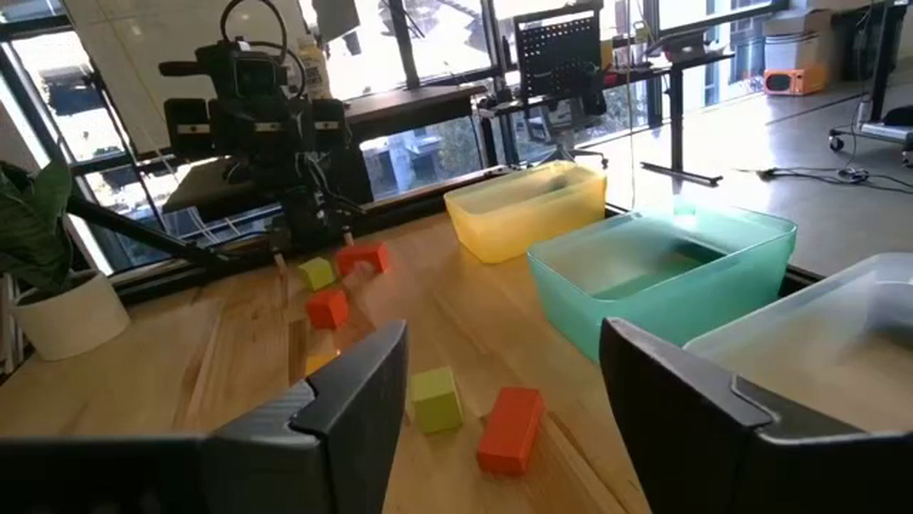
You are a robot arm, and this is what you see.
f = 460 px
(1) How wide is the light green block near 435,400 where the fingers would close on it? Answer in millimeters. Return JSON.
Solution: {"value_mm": 30}
